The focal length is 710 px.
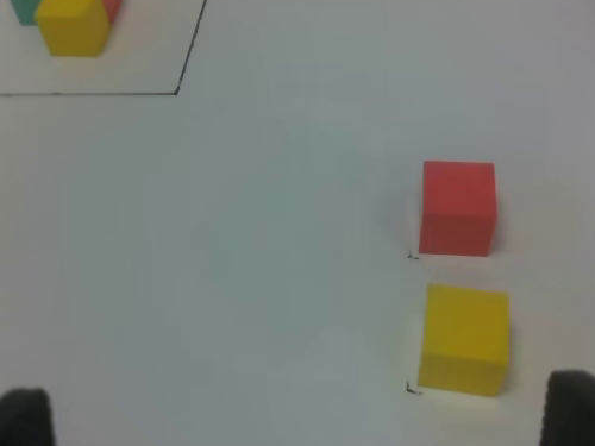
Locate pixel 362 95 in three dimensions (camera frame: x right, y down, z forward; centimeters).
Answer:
(4.3, -8.4, 47.7)

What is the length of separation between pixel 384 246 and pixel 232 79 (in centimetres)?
17.6

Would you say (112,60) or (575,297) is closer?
(575,297)

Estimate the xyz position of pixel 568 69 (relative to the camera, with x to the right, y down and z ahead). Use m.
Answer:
(0.175, -0.099, 0.479)

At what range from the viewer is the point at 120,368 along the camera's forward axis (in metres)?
0.362

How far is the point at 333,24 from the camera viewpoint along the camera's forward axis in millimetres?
526

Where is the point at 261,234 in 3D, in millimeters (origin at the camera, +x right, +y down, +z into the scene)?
(-21, 7, 410)

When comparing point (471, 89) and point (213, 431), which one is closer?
point (213, 431)

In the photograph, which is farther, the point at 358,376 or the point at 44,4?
the point at 44,4

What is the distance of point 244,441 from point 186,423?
30 millimetres

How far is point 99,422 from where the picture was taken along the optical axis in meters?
0.344

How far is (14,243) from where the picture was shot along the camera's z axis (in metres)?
0.418

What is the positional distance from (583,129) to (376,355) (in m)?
0.200

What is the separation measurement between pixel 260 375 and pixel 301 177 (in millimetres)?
133

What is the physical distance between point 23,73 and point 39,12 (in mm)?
49

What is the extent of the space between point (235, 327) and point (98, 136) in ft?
0.586

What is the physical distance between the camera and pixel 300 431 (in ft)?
1.100

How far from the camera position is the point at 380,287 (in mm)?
382

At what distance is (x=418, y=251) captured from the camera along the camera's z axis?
1.297 feet

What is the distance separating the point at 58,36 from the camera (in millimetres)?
497

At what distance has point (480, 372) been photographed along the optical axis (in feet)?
1.078
